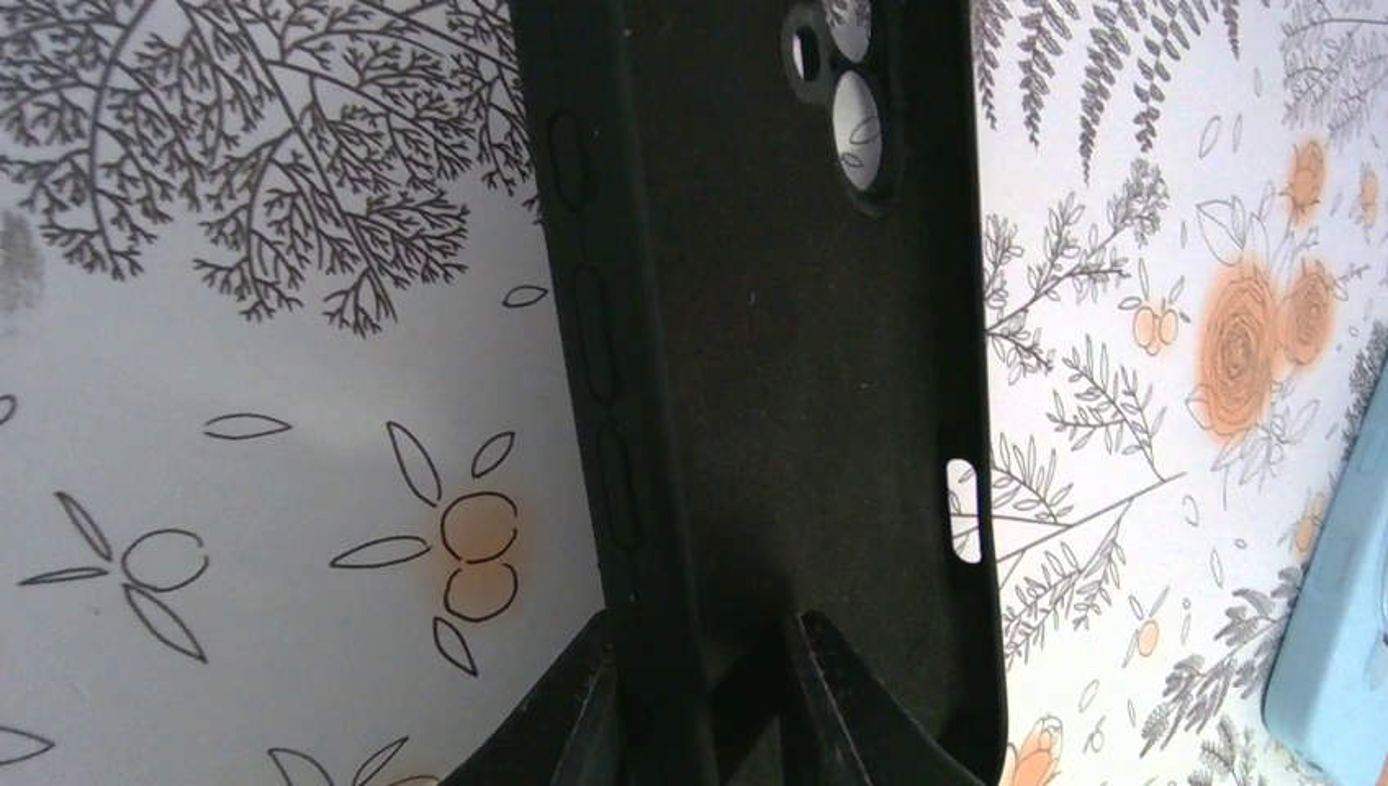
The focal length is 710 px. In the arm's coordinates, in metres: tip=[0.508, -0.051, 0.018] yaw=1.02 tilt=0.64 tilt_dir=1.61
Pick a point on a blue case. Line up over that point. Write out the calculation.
Blue case: at (1328, 686)
Going straight down, the gripper lands at: (710, 647)
Offset right in the picture ~ 0.211 m
Offset up in the picture ~ -0.066 m
Picture right, in the arm's axes = (cos(yaw), sin(yaw)) = (cos(1.02), sin(1.02)) = (0.523, 0.852)
Picture up, in the arm's axes = (-sin(yaw), cos(yaw)) = (-0.852, 0.523)
Move = offset right * picture right + offset up * picture up = 0.211 * (0.523, 0.852) + (-0.066) * (-0.852, 0.523) = (0.167, 0.145) m
New position = tip + move = (0.508, -0.051) + (0.167, 0.145) = (0.675, 0.094) m
Length of the move = sqrt(0.167**2 + 0.145**2) = 0.221 m
Lined up before moving (within 0.02 m)? 0.221 >= 0.02, so no
